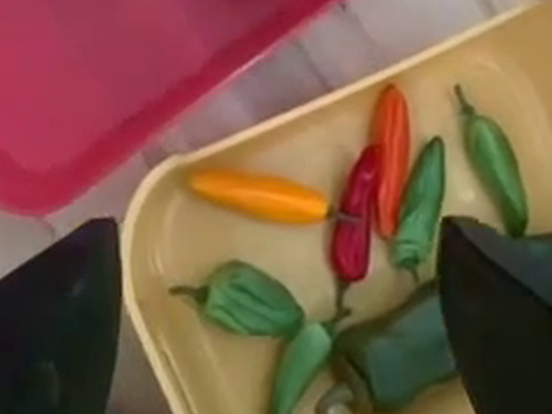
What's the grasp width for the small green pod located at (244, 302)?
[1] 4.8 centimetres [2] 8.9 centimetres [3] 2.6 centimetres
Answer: 3
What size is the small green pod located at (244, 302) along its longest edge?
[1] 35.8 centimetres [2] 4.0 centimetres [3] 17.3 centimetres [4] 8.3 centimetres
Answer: 2
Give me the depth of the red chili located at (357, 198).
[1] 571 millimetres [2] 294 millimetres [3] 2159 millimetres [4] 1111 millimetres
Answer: 2
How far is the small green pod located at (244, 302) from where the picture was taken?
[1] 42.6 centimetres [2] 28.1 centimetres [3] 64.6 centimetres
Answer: 2
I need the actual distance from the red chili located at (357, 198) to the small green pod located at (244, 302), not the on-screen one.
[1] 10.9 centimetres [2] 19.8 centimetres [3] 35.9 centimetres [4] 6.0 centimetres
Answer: 4
